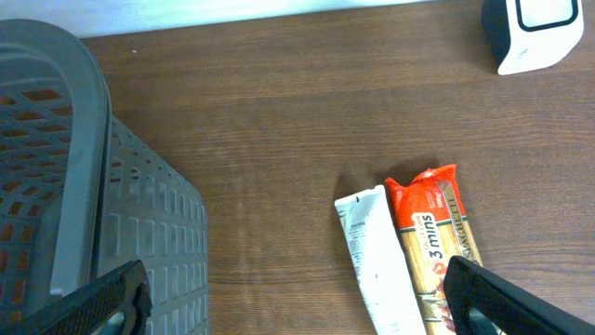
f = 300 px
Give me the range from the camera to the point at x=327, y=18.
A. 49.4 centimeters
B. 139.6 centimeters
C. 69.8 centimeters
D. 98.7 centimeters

A

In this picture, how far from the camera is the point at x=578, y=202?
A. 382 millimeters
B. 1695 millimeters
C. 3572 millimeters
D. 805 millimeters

A

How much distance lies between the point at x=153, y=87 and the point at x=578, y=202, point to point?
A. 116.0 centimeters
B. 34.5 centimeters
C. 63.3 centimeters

C

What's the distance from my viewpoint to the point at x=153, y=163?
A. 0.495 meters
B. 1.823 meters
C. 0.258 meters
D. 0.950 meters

C

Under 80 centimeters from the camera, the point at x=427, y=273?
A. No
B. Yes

B

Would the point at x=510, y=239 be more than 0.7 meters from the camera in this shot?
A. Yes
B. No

B

